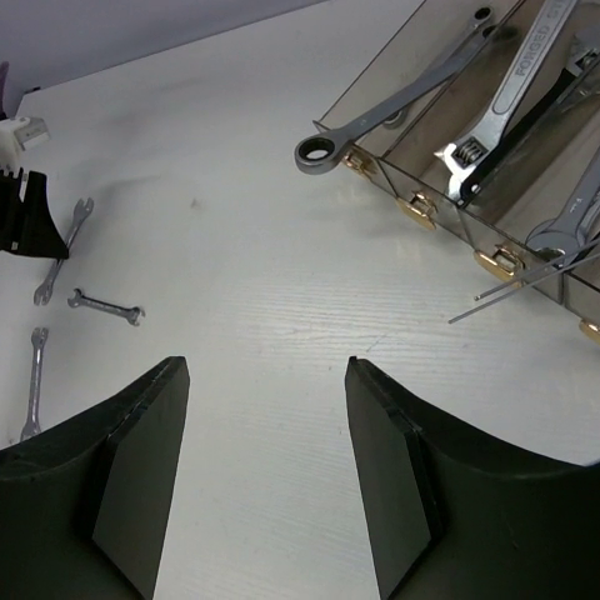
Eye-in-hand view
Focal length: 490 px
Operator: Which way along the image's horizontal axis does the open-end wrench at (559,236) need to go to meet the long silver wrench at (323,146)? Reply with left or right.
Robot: left
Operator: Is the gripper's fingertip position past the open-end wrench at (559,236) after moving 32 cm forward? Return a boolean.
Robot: true
